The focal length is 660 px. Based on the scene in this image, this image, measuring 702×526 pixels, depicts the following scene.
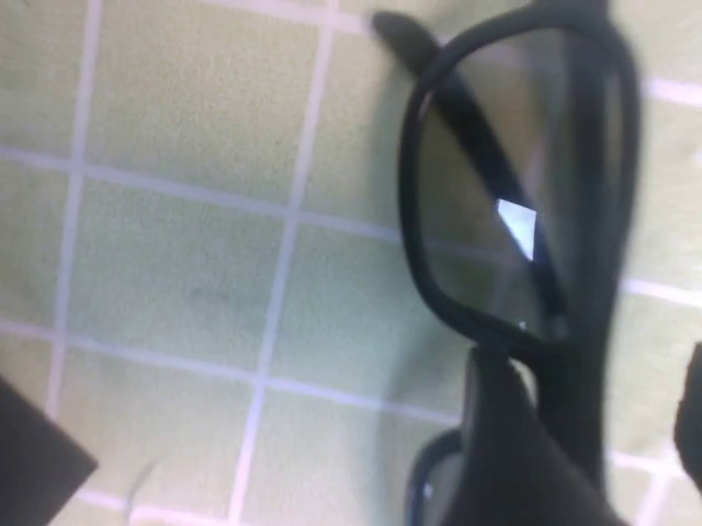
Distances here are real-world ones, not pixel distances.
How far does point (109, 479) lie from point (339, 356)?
72 mm

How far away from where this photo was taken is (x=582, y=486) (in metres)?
0.07

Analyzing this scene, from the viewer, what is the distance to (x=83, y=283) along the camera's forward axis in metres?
0.17

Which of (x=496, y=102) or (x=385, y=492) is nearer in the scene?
(x=496, y=102)

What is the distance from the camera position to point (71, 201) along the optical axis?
0.539 feet

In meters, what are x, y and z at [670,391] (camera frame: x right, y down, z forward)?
(0.079, 0.028, 0.165)

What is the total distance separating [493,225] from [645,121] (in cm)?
4.1

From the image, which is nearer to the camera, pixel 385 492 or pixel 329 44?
pixel 329 44

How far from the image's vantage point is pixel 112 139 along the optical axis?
16.0cm

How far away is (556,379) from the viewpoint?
0.15 meters

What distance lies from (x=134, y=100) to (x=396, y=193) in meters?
0.07

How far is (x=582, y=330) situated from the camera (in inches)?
6.07

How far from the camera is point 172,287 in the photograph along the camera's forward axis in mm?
167

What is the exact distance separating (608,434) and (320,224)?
0.293 ft

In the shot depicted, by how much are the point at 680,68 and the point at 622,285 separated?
0.05 meters

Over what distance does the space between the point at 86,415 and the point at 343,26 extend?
118 mm

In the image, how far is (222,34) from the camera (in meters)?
0.15

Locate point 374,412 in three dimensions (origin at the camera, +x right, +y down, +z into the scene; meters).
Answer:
(0.007, 0.035, 0.171)

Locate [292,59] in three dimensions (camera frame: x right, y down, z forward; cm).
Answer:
(-1.3, -5.0, 15.4)

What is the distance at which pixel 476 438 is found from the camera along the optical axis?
7.9cm
